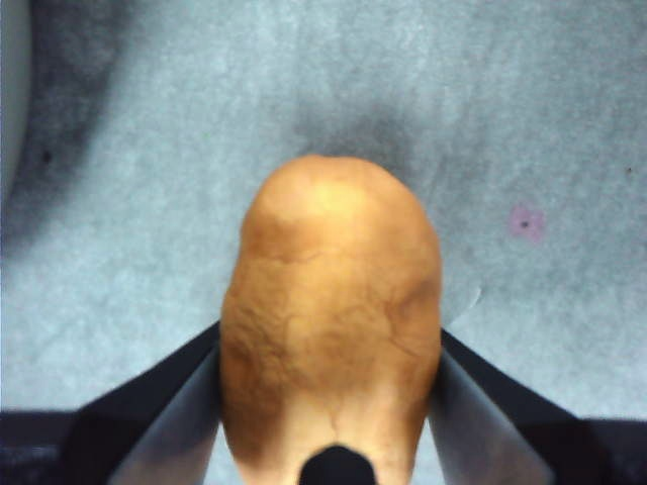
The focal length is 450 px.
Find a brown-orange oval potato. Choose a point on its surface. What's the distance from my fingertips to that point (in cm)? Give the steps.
Where the fingertips would meet: pixel (331, 328), depth ≈ 13.4 cm
Brown-orange oval potato: pixel (331, 313), depth ≈ 8.8 cm
Ahead = object depth - fingertip depth = 8.8 - 13.4 = -4.6 cm
Right of the fingertips ≈ 0.0 cm
Down from the fingertips ≈ -1.2 cm
Total distance = √(ahead² + right² + down²) = √((-4.6)² + 0.0² + (-1.2)²) = 4.8 cm
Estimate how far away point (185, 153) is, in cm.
15.3
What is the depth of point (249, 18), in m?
0.145
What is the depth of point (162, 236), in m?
0.158
